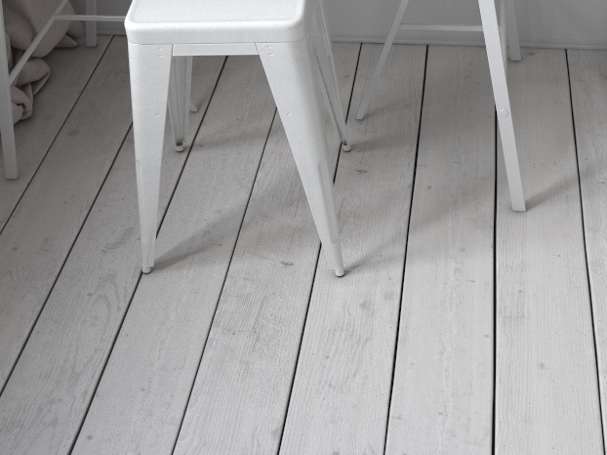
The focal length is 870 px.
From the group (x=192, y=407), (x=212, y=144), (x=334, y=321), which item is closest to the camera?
(x=192, y=407)

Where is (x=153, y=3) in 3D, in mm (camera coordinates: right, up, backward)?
(-252, 376, -1454)

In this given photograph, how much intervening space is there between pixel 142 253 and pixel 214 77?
2.26ft

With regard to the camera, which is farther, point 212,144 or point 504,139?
point 212,144

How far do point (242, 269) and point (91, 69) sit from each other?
2.88 ft

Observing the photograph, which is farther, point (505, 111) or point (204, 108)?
point (204, 108)

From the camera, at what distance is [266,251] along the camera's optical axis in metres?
1.76

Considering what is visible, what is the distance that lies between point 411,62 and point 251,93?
419 mm

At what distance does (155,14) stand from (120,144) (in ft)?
2.20

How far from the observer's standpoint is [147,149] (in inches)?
60.9

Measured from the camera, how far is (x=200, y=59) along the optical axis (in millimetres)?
2300

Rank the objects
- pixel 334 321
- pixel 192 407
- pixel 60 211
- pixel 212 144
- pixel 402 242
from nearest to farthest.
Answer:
pixel 192 407 < pixel 334 321 < pixel 402 242 < pixel 60 211 < pixel 212 144

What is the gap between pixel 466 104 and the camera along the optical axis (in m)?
2.09

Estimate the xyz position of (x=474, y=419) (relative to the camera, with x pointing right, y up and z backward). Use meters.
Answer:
(0.29, -0.32, -1.45)

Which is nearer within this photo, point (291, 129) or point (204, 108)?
point (291, 129)

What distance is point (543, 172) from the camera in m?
1.89

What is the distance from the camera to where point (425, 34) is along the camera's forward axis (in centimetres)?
228

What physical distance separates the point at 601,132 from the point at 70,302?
1223 mm

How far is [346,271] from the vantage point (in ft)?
5.61

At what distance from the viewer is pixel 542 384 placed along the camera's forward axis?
4.89ft

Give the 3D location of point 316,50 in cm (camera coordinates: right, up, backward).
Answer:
(3, 36, -179)

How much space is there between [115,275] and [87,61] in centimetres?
83

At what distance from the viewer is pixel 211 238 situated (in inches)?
70.8
